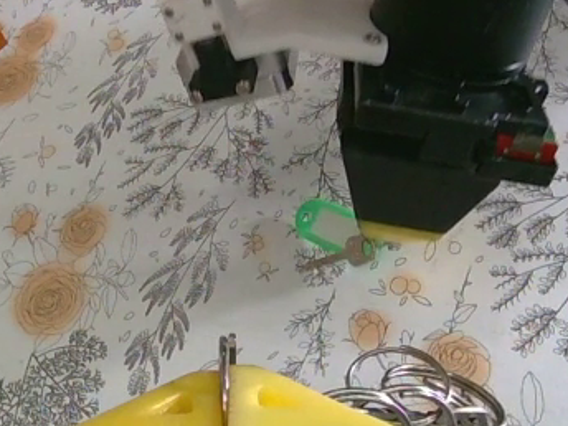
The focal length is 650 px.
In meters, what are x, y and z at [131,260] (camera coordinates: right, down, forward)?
(-0.080, 0.025, 0.333)

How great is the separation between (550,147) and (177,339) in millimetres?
185

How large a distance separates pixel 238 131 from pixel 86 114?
101 mm

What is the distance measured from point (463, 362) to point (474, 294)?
31 millimetres

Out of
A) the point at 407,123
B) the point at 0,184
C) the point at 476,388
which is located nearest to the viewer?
the point at 407,123

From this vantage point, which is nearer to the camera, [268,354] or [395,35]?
[395,35]

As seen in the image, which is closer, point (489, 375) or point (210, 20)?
point (210, 20)

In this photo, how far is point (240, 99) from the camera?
0.771 feet

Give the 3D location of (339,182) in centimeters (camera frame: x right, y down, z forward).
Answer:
(2.8, -1.6, 33.9)

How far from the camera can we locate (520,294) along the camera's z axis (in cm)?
29.7

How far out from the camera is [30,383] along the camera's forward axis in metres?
0.307

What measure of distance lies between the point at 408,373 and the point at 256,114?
6.46 inches

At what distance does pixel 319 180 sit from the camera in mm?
341

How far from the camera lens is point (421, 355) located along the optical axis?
290 millimetres

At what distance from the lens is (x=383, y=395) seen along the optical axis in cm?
28.4

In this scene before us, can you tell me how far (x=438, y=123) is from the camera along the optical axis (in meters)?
0.203

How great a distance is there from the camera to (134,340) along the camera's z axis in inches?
12.24
